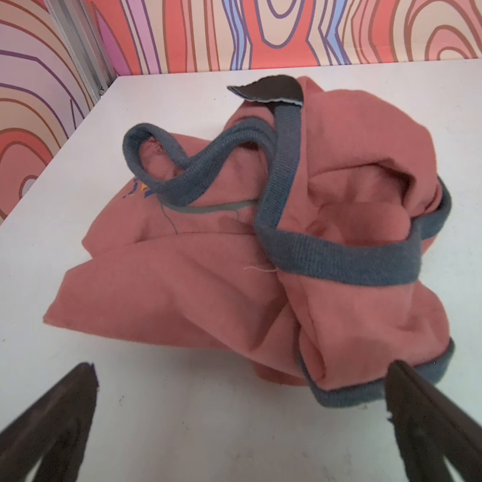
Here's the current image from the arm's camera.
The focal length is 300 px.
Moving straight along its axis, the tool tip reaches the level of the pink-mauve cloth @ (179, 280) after 56 millimeters.
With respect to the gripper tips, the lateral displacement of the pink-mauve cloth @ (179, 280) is 28 millimeters to the left.
